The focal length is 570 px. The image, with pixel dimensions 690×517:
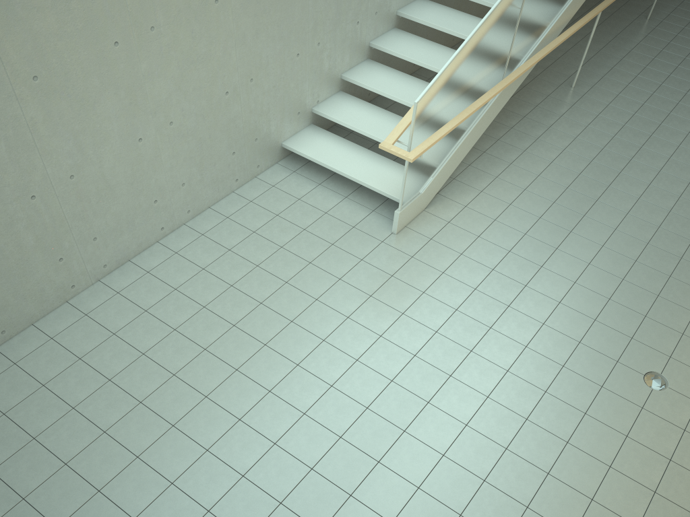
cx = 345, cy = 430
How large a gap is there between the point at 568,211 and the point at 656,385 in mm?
2172

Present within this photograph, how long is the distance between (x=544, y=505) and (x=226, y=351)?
2.54 metres

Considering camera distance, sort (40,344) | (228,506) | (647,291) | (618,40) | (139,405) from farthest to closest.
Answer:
(618,40) → (647,291) → (40,344) → (139,405) → (228,506)

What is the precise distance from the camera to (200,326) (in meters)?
4.50

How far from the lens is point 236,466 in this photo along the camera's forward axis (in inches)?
150

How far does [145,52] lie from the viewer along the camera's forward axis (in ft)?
13.1

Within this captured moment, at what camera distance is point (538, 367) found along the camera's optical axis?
14.6 ft

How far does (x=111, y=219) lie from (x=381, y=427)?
2703 millimetres

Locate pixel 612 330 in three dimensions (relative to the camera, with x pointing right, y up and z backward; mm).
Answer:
(2202, 815, -4718)

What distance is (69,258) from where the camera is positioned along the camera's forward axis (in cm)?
439

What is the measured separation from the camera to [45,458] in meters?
3.78

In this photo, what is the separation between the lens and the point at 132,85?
405 cm

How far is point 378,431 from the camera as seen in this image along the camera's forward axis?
4036 millimetres

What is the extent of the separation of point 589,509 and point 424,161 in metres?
3.24

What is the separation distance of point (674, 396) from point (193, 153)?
436cm

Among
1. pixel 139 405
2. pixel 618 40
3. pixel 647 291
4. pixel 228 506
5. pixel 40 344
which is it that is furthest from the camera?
pixel 618 40

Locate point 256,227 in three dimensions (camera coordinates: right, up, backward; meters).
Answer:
(-0.81, 1.85, -5.21)

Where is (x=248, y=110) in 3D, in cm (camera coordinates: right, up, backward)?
(-86, 285, -509)

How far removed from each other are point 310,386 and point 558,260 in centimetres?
268

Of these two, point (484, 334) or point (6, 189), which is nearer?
point (6, 189)

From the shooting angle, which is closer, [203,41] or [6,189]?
[6,189]

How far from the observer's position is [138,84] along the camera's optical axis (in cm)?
409

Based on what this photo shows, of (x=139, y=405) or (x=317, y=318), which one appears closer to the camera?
(x=139, y=405)
